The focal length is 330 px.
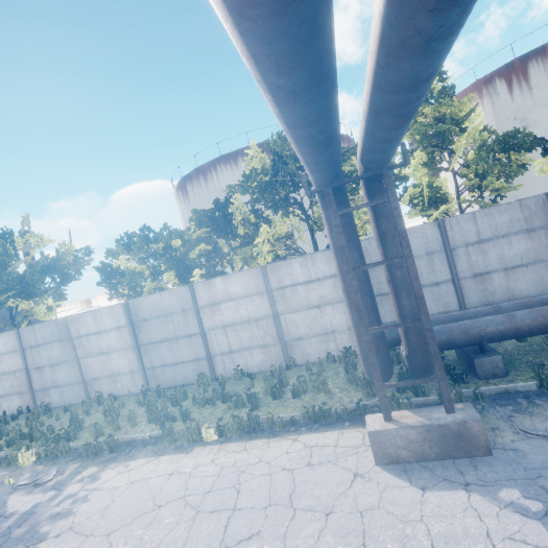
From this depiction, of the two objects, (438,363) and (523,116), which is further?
(523,116)

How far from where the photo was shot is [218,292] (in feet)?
40.3

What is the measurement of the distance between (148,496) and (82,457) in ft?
11.8

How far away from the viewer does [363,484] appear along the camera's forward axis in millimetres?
5518

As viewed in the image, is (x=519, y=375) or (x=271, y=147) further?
(x=271, y=147)

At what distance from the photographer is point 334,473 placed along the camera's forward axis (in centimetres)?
595

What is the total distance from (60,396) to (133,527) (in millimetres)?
10883

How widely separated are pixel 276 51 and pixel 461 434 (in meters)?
6.08

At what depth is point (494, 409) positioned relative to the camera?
668cm

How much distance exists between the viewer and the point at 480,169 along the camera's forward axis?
15.0 meters

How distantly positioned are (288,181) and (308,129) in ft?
38.4

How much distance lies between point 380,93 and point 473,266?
920cm

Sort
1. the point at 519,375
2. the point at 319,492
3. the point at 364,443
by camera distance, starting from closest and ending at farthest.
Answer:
the point at 319,492, the point at 364,443, the point at 519,375

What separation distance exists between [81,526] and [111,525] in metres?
0.65

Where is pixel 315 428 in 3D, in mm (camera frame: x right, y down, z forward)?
(894, 3372, 7552)

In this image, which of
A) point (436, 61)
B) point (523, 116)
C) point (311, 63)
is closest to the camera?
point (311, 63)

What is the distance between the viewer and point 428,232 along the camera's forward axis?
1048cm

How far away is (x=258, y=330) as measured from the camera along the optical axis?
1208cm

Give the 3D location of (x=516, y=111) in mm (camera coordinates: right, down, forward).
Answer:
(48903, -33112, 68524)

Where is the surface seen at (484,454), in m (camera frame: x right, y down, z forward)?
(3.26, 2.79, 5.49)

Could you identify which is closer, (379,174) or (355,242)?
(379,174)

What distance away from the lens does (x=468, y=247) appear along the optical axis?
10323 millimetres

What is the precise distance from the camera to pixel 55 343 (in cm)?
1403
